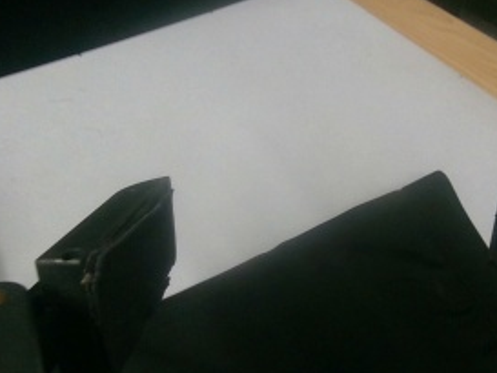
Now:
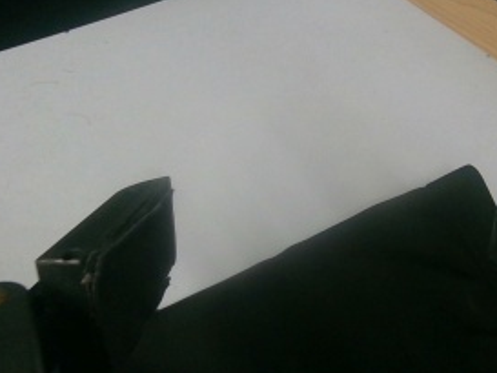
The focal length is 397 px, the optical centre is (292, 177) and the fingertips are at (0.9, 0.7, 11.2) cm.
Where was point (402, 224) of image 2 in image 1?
[381, 222]
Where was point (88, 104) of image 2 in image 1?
[100, 119]
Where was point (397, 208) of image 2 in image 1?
[377, 208]
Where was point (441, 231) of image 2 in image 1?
[414, 229]
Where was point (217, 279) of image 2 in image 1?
[215, 272]
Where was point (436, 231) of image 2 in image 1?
[409, 229]
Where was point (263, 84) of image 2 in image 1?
[258, 101]
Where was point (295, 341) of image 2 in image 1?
[286, 325]
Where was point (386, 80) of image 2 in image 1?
[368, 97]
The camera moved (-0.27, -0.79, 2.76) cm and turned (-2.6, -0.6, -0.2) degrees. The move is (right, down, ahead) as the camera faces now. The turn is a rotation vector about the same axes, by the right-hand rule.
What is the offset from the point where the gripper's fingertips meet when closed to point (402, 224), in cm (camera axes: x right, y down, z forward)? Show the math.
Same point in image 1: (381, 222)
Lens distortion: small
Without the rotation = (381, 222) rotated by (2.6, 0.6, 0.2) degrees = (385, 204)
Shift in y = 204 - 224 = -20 px
Pixels from centre = 204 - 177 = 27 px
Depth = (focal length * move down - pixels from centre * move ahead) / shift = (397 * (-0.79) - 27 * 2.76) / (-20) = (-313.63 - 74.52) / (-20) = -388.15 / (-20) = 19.4 cm
Right of the camera = (x - centre x) * depth / focal length = (402 - 292) * 19.4 / 397 = 5.4 cm
Down from the camera = (y - centre y) * depth / focal length = (224 - 177) * 19.4 / 397 = 2.3 cm
Offset = (right, down, depth) - fingertips = (5.4, 2.3, 19.4) - (0.9, 0.7, 11.2) = (4.5, 1.6, 8.2) cm
Between the fingers? no
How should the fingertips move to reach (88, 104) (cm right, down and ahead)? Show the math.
Same point in image 1: (100, 119)
Lens distortion: small
Without the rotation = (100, 119) rotated by (2.6, 0.6, 0.2) degrees = (104, 100)
Shift in x = 104 - 88 = 16 px
Pixels from centre = 104 - 292 = -188 px
Depth = (focal length * move right - pixels from centre * move ahead) / shift = (397 * (-0.27) - (-188) * 2.76) / 16 = (-107.19 - (-518.88)) / 16 = 411.69 / 16 = 25.7 cm
Right of the camera ~ -13.3 cm
Down from the camera ~ -4.8 cm
Offset = (right, down, depth) - fingertips = (-13.3, -4.8, 25.7) - (0.9, 0.7, 11.2) = (-14.2, -5.5, 14.5) cm
Between the fingers? no
